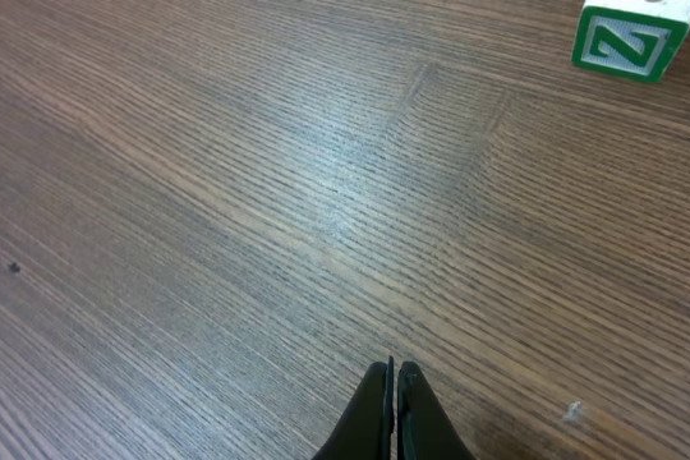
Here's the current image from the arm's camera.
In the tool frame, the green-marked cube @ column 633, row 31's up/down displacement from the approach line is 0.074 m up.
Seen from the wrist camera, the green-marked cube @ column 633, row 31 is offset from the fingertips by 0.072 m to the right.
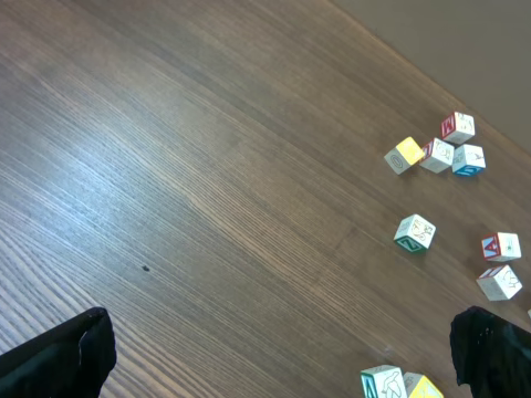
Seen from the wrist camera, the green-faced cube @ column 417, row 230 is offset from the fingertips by 0.145 m to the right.
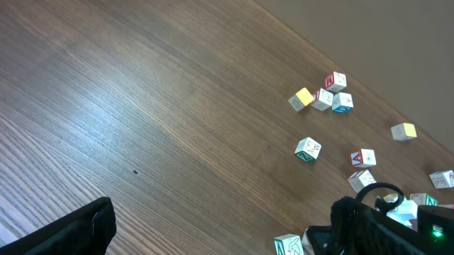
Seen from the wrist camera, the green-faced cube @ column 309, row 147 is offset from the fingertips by 0.145 m to the right.
